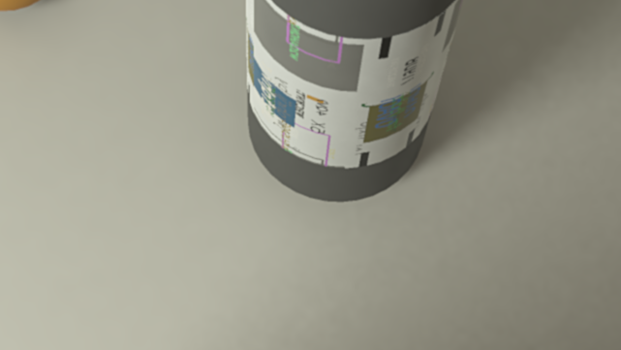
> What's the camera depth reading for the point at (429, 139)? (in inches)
25
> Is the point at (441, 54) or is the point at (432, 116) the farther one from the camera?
point at (432, 116)
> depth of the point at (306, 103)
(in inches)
21
